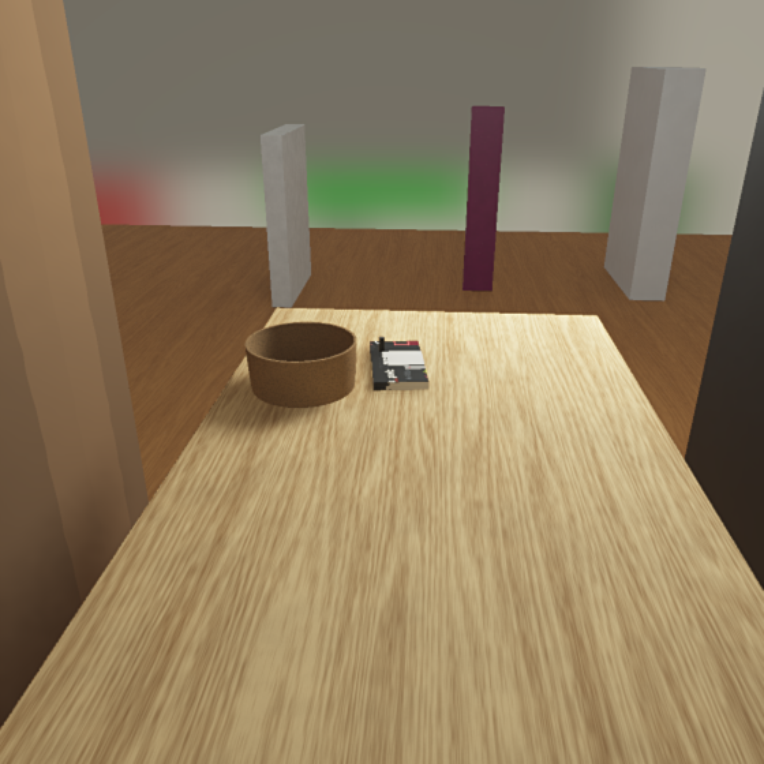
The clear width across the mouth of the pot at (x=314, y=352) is 13.4cm.
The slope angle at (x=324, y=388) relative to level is 86 deg.
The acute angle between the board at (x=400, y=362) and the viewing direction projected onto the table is 3 deg.
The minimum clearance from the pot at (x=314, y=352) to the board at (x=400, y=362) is 2.2cm.
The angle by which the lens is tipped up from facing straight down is 65 deg.
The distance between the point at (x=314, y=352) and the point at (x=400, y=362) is 11.9cm.
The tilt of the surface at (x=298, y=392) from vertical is 4 deg.
